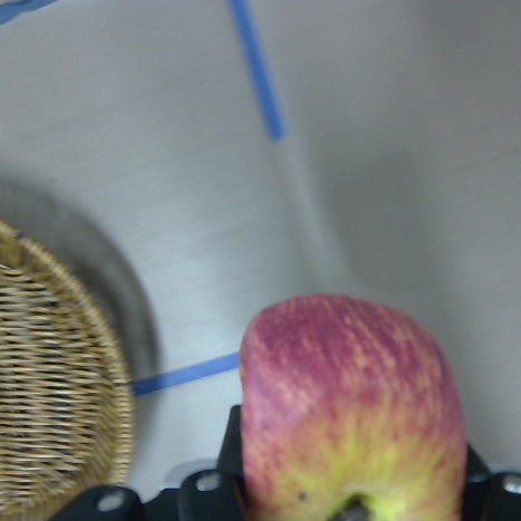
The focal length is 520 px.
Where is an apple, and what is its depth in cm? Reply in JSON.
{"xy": [354, 437], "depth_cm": 10.7}
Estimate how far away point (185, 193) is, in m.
0.31
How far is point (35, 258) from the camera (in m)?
0.29
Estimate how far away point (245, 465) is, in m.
0.12
